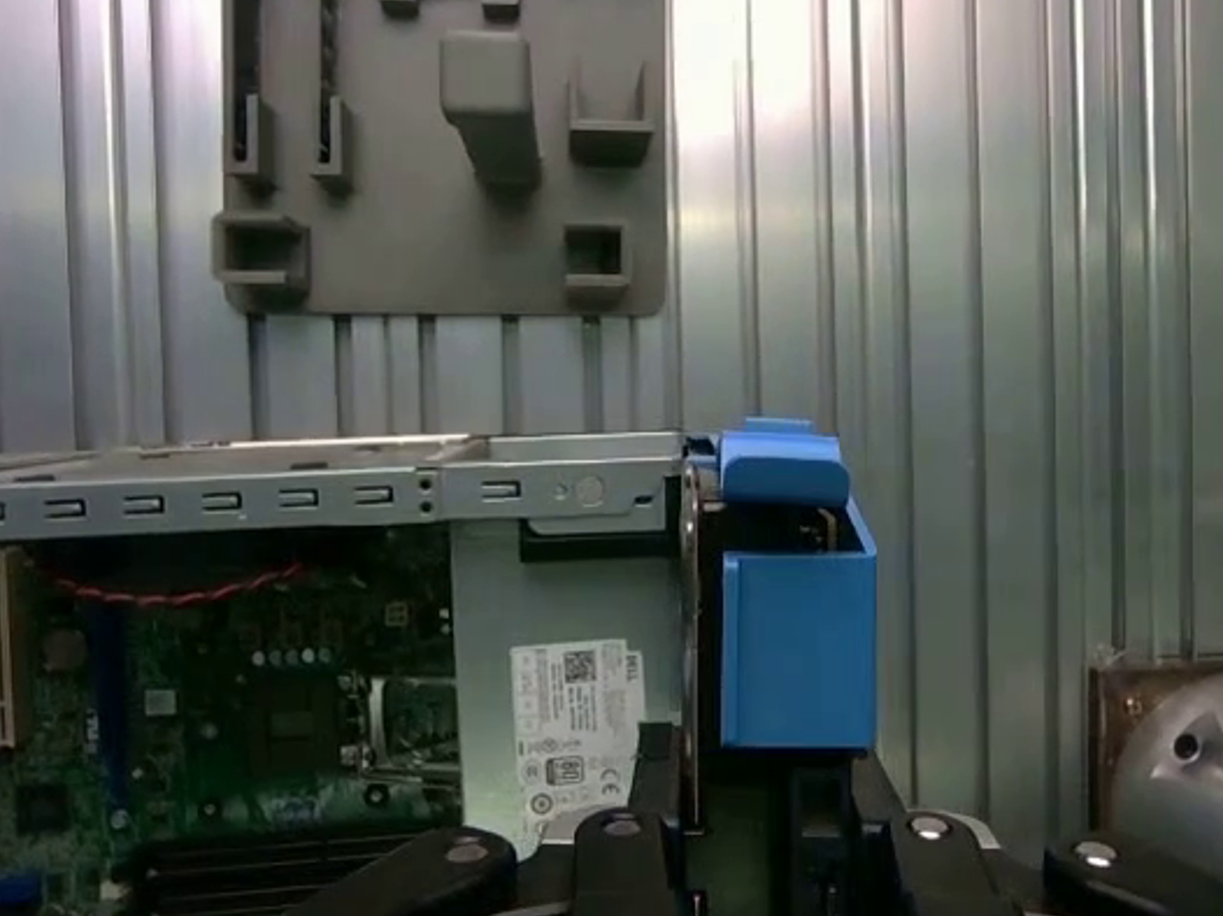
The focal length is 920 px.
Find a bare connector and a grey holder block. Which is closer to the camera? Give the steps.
Bare connector: at (1, 568), depth ≈ 39.5 cm
Grey holder block: at (487, 63), depth ≈ 30.4 cm
Comparison: 30.4 < 39.5
Closer: grey holder block
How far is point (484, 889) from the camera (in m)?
0.098
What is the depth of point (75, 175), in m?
0.418
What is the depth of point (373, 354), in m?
0.438
